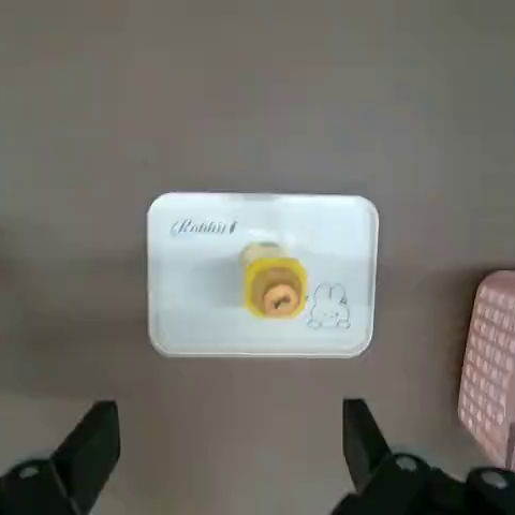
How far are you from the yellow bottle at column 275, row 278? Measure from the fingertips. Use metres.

The fingertips are 0.222 m from the yellow bottle at column 275, row 278.

